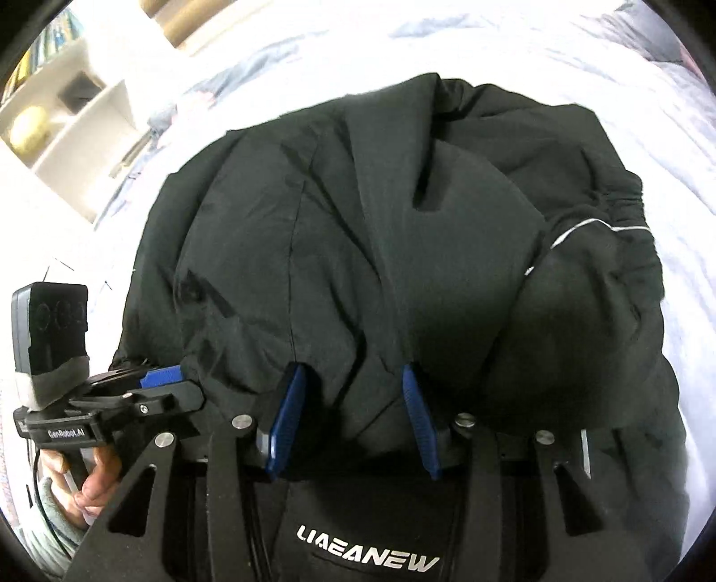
Q: Find the real distance, not the image one, between the surface at column 208, row 407 and the surface at column 388, row 323.
A: 11.3 centimetres
Q: Find the real distance, not the image one, between the surface at column 162, row 130 and the surface at column 534, row 399.
A: 126.7 centimetres
Q: Find the real distance, not the image one, between the surface at column 212, row 262 and the surface at column 295, row 301.
A: 6.6 centimetres
